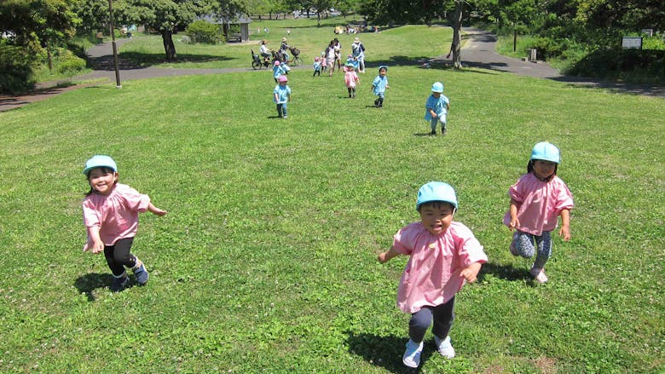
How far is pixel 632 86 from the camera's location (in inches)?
1030

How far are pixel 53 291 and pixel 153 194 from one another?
371 cm

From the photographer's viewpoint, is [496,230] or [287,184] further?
[287,184]

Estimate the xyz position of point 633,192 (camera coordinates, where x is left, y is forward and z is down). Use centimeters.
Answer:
(-548, 895, 11)

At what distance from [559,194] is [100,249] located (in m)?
5.10

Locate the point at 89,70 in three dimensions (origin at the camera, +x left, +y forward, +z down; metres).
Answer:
(19.96, 40.22, -9.58)

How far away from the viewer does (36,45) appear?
2930 cm

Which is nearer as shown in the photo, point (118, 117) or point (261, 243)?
point (261, 243)

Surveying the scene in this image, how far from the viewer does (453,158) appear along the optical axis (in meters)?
11.4

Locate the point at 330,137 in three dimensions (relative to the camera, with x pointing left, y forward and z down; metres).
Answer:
(0.06, 13.85, -1.40)

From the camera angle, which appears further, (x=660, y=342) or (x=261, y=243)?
(x=261, y=243)

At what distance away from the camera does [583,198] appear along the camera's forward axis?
872 cm

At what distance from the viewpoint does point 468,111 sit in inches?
709

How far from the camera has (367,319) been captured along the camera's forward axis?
5176 millimetres

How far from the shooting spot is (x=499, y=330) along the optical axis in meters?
4.91

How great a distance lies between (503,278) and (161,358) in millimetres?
3969

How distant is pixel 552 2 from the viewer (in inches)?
2176

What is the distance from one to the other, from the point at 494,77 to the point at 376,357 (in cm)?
2899

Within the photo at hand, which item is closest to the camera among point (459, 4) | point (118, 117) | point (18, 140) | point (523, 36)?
point (18, 140)

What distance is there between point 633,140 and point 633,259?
27.4 ft

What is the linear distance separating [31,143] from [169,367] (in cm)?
1349

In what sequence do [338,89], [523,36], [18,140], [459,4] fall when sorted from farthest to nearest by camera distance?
1. [523,36]
2. [459,4]
3. [338,89]
4. [18,140]

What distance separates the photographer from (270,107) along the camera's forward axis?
63.9ft
